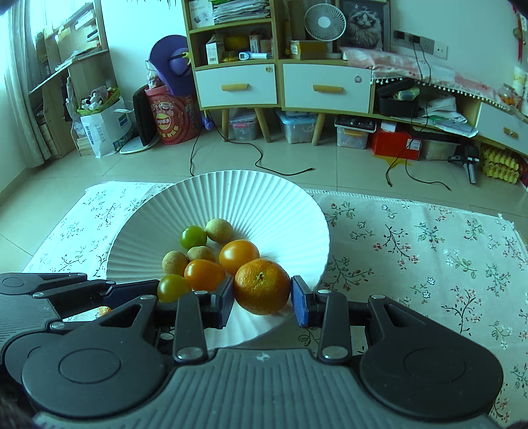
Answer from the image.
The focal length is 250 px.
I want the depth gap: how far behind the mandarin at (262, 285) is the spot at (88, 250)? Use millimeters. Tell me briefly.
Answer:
140 mm more distance.
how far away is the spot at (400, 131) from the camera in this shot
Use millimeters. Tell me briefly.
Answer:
Close to 888 mm.
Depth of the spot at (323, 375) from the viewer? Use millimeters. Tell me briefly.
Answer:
Approximately 46 mm.
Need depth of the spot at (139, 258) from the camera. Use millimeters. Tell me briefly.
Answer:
Looks like 218 mm.
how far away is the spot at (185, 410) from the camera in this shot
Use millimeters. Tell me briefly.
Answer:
About 35 mm.
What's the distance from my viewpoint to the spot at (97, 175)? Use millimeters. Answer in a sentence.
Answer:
I'd say 1144 mm.
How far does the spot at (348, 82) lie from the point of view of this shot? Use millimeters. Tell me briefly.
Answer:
802 mm.
